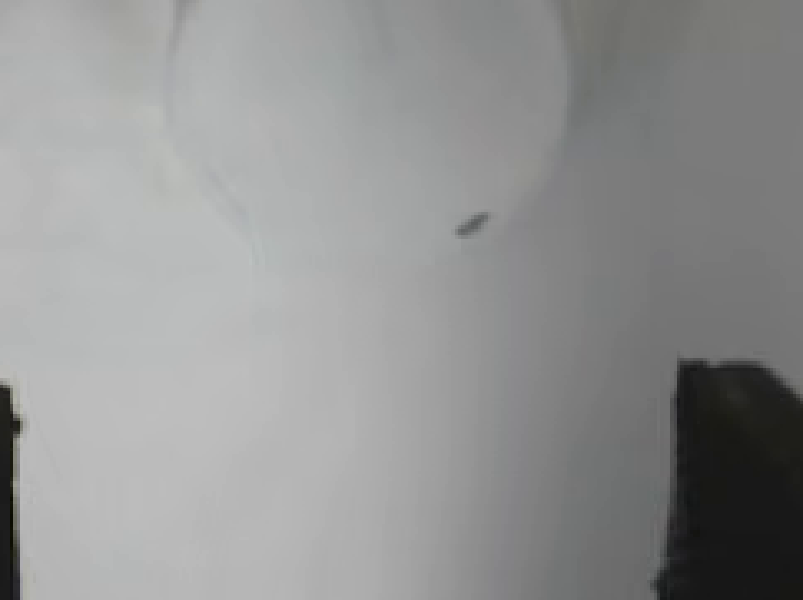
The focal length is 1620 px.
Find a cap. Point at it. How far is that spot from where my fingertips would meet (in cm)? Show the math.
Where the fingertips would meet: at (347, 492), depth ≈ 12.1 cm
Cap: at (366, 64), depth ≈ 16.0 cm
Forward = object depth - fingertip depth = 16.0 - 12.1 = 3.9 cm
Right of the fingertips ≈ 0.2 cm
Down from the fingertips ≈ -3.4 cm
Distance = sqrt(forward^2 + right^2 + down^2) = sqrt(3.9^2 + 0.2^2 + (-3.4)^2) = 5.2 cm
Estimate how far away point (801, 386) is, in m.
0.178
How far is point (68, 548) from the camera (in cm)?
19.2
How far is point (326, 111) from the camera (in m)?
0.162
